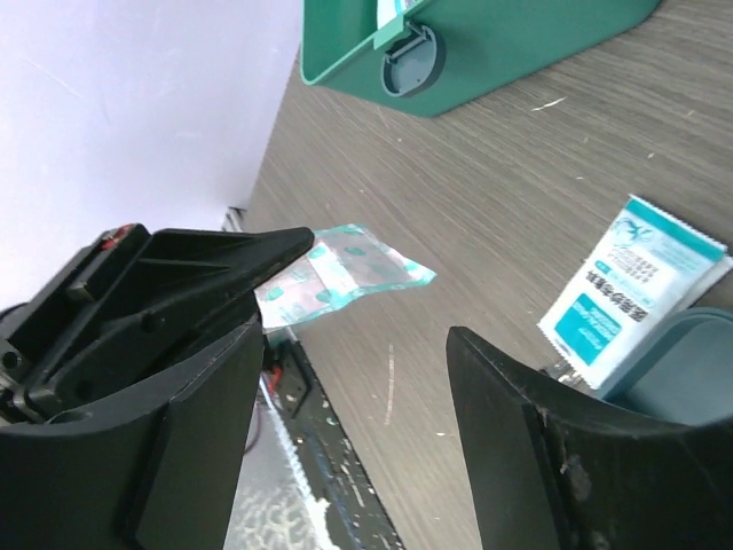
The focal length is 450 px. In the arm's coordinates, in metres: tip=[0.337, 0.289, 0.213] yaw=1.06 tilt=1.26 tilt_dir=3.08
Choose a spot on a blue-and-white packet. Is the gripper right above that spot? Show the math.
Blue-and-white packet: pixel (653, 264)
Spot straight below the gripper: (608, 341)
Offset right in the image ≈ 0.027 m
Offset up in the image ≈ 0.042 m
Image right, in the arm's axes = (cos(yaw), sin(yaw)) = (cos(1.06), sin(1.06)) = (0.489, 0.872)
Image up, in the arm's axes = (-sin(yaw), cos(yaw)) = (-0.872, 0.489)
Move = offset right · image right + offset up · image up = 0.027 · (0.489, 0.872) + 0.042 · (-0.872, 0.489) = (-0.023, 0.044) m
New position = tip + move = (0.337, 0.289) + (-0.023, 0.044) = (0.314, 0.333) m
Distance to move = √((-0.023)² + 0.044²) = 0.050 m
Lined up (within 0.02 m)? 0.050 ≥ 0.02, so no
